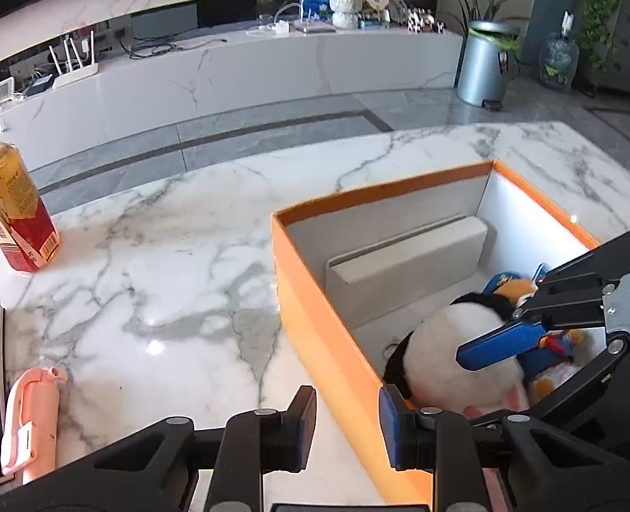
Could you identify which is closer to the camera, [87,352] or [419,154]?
[87,352]

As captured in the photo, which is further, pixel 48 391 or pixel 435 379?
pixel 48 391

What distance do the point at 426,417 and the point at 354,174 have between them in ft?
1.59

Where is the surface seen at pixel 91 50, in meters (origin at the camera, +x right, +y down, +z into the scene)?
(-0.964, -0.894, 1.362)

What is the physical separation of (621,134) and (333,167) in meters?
2.33

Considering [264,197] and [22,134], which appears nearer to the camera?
[264,197]

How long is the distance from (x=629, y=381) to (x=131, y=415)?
0.35 m

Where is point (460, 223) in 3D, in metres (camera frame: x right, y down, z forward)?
(0.137, -0.033, 0.364)

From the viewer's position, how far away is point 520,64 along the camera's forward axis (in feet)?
7.40

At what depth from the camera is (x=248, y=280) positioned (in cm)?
41.0

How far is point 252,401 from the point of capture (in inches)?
12.33

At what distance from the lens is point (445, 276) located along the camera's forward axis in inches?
14.99

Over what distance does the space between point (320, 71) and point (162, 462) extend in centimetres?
180.8

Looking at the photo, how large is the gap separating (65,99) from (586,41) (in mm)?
3015

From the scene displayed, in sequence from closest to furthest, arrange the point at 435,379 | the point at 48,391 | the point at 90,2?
1. the point at 435,379
2. the point at 48,391
3. the point at 90,2

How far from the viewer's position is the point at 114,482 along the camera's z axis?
6.1cm

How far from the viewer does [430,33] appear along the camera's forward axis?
5.577ft

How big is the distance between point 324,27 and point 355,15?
159 millimetres

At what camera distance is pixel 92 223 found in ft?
1.59

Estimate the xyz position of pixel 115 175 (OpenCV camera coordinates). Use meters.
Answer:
(-0.747, -0.315, 1.358)

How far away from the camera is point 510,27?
155.9 cm

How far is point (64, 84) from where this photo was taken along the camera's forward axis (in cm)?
127.7

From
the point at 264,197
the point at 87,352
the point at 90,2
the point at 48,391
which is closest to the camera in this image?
the point at 48,391
